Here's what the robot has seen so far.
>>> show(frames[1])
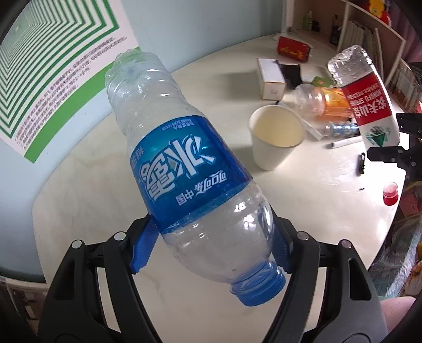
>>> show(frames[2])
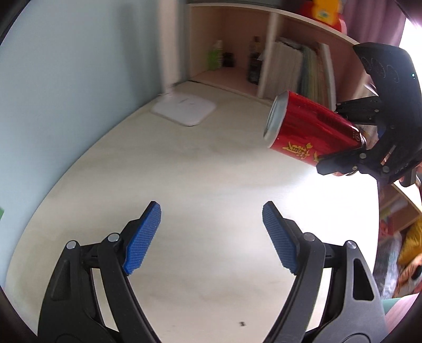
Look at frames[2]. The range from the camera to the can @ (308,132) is thirteen centimetres.
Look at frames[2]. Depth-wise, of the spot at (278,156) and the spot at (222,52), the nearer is the spot at (278,156).
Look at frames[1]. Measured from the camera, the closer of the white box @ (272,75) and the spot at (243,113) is the white box @ (272,75).
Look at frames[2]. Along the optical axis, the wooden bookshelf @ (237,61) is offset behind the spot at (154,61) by twenty centimetres.
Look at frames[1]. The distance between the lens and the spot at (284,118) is twenty-three centimetres.
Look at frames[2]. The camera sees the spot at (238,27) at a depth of forty-six centimetres.
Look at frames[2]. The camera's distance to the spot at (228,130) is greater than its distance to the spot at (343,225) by fifteen centimetres.
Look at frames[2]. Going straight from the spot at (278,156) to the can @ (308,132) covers twenty centimetres.
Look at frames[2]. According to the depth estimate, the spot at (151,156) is thirty-one centimetres from the camera.
